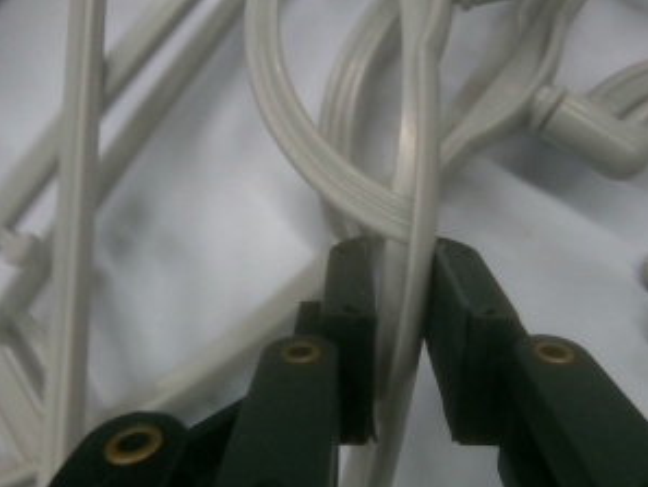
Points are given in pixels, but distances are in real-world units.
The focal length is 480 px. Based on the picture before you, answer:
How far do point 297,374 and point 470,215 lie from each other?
89 mm

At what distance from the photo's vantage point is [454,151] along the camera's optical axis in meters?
0.124

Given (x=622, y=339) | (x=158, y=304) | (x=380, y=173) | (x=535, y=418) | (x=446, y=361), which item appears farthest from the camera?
(x=158, y=304)

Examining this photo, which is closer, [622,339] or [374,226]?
[374,226]

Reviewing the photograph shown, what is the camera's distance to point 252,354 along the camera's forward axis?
0.428 ft

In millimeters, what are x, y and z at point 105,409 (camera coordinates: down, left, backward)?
(53, 70, -156)

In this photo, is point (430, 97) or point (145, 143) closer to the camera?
point (430, 97)

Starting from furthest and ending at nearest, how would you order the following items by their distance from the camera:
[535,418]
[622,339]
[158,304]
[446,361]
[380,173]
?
[158,304], [380,173], [622,339], [446,361], [535,418]

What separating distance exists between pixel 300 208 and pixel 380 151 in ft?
0.104

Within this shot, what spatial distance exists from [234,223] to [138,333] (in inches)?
1.91

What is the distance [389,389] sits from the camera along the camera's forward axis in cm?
9.1

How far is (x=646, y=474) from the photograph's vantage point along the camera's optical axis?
0.150 feet

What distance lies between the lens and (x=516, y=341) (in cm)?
7.0

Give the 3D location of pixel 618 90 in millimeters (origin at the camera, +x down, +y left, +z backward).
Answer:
(-42, -81, -125)

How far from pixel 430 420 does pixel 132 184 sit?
0.434 feet

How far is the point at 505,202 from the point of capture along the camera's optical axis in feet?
0.437

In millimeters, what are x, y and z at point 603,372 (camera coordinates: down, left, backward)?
(18, -38, -62)

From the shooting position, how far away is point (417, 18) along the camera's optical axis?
0.095m

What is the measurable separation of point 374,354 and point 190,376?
0.255 ft

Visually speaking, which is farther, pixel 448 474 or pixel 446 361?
pixel 448 474

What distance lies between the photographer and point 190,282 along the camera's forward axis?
161mm

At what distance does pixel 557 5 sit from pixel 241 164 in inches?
4.27

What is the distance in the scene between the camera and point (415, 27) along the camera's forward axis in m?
0.095
